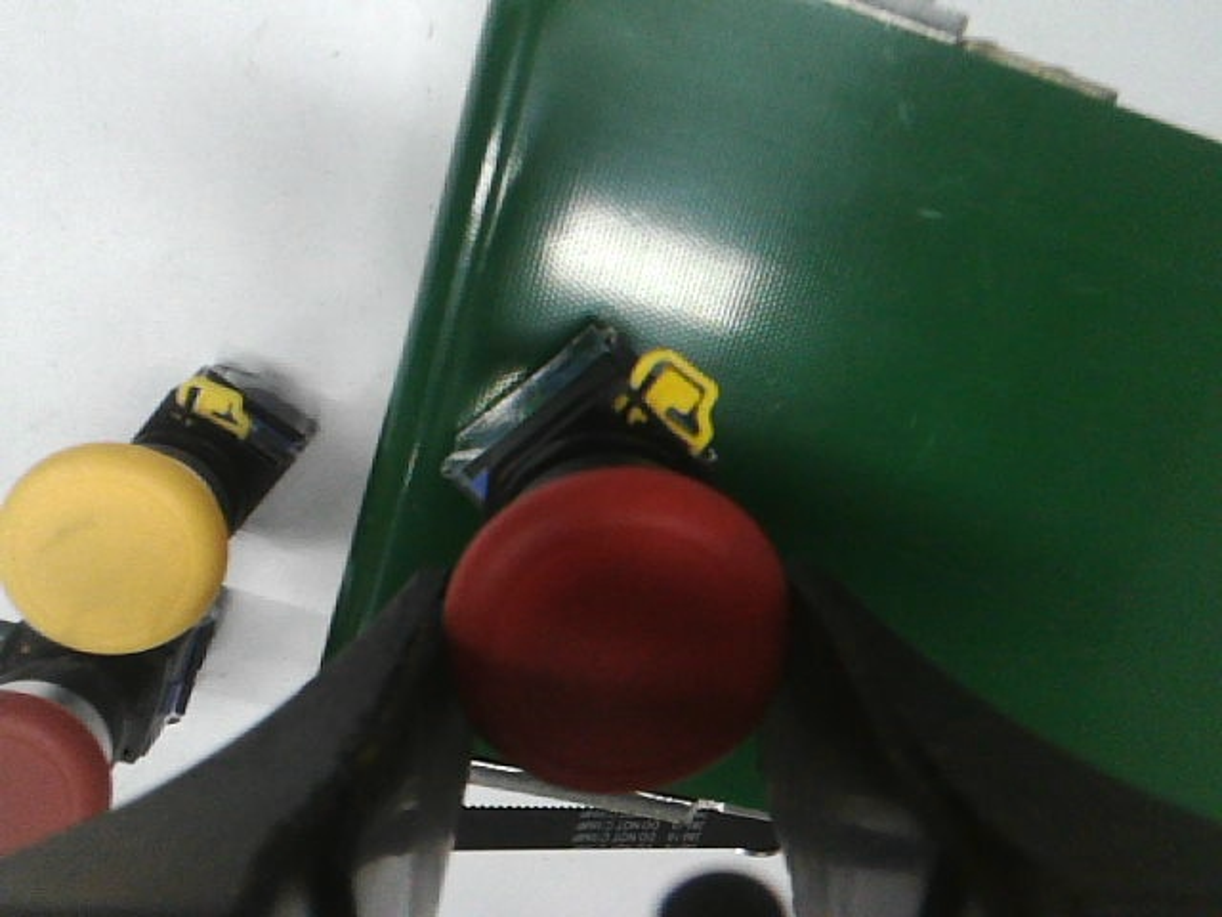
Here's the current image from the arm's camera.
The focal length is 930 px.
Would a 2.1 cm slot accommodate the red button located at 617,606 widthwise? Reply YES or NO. NO.
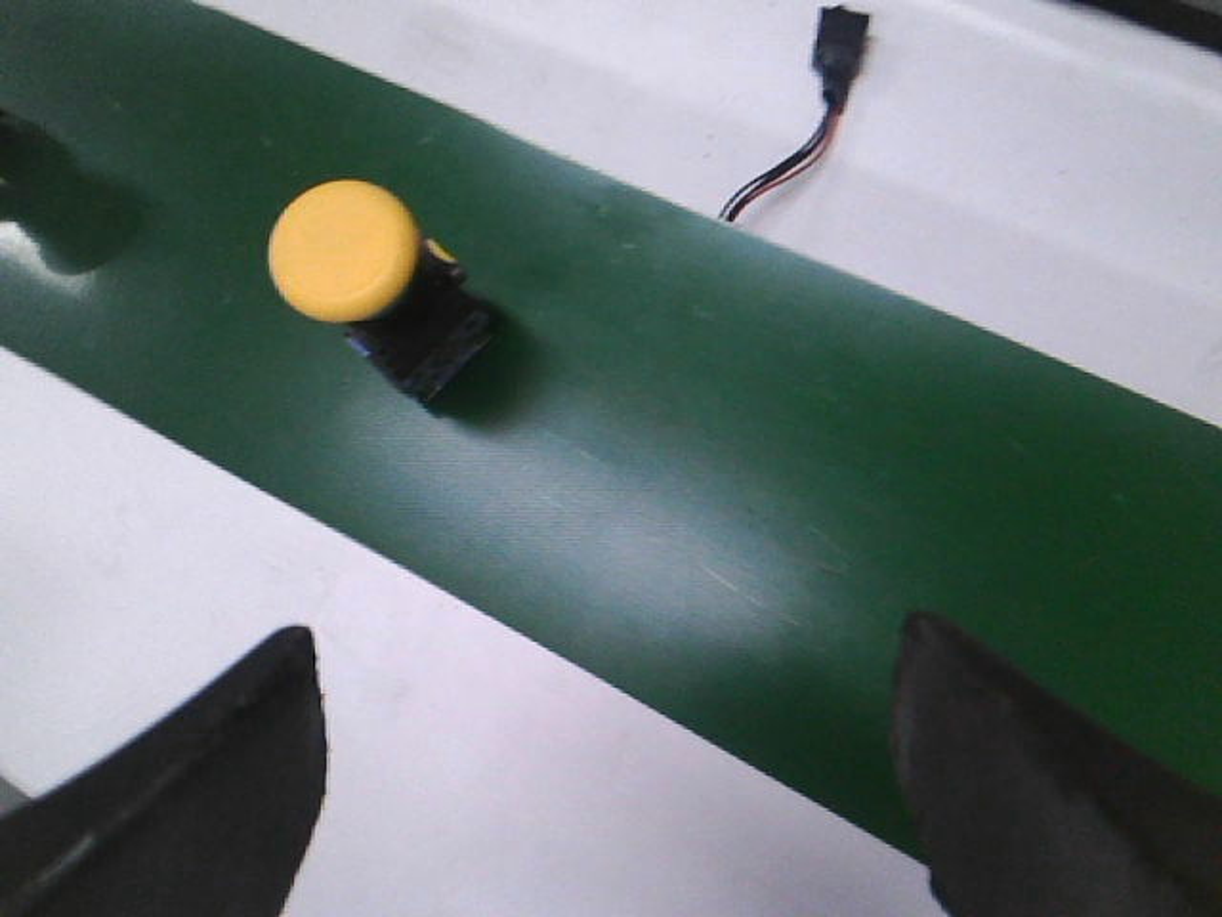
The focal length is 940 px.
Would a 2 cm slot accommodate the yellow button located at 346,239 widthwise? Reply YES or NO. NO.
